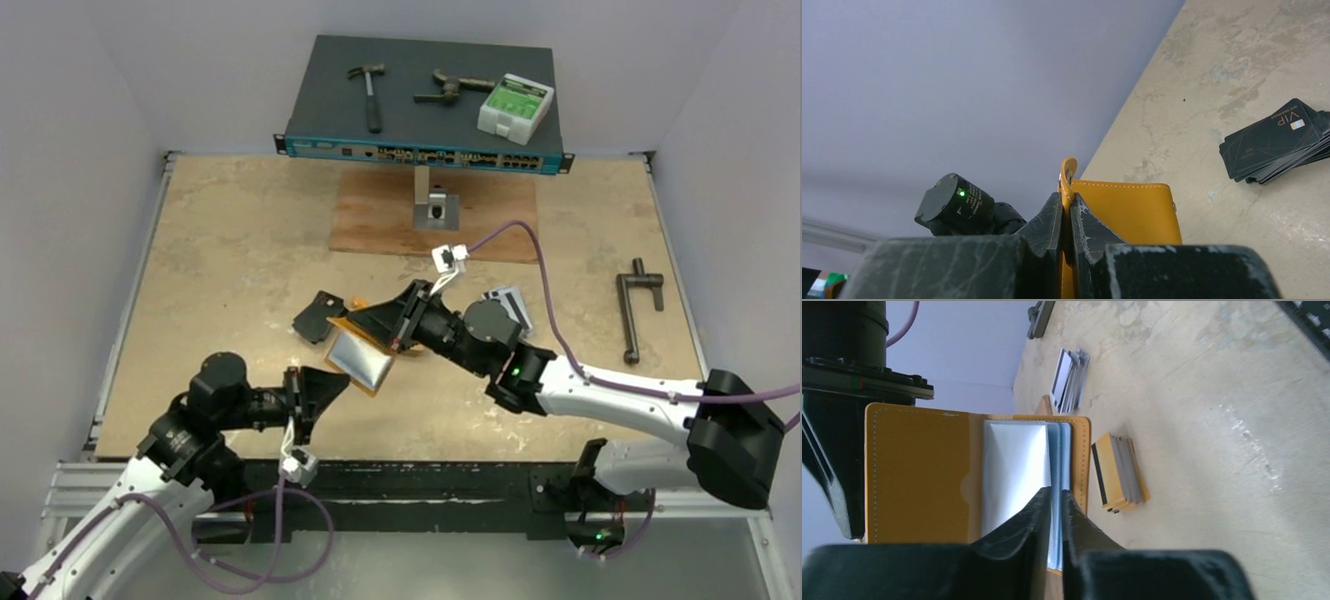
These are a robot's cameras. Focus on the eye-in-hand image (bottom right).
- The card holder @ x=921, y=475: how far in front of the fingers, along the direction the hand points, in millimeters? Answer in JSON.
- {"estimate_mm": 14}
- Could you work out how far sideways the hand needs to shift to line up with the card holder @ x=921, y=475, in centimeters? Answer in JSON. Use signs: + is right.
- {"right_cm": -8.0}
